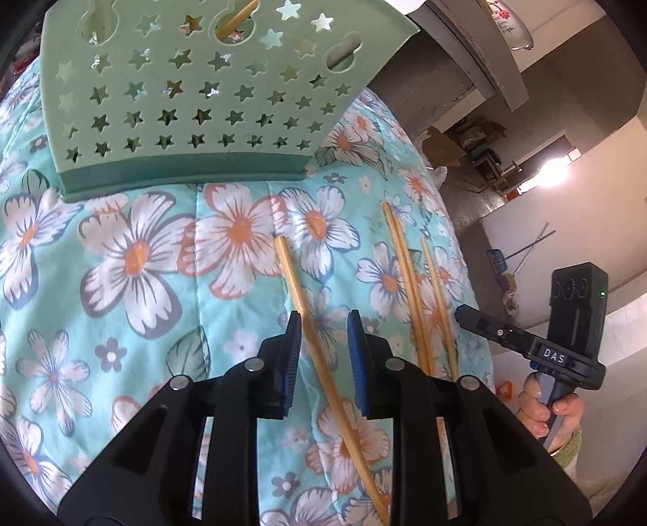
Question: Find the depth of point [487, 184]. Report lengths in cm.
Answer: 300.0

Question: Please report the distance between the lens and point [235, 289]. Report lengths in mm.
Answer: 123

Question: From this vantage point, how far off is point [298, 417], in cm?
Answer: 11.5

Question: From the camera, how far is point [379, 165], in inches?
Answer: 9.4

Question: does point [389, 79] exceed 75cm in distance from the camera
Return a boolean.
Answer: False

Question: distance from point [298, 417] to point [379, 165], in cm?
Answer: 23.1

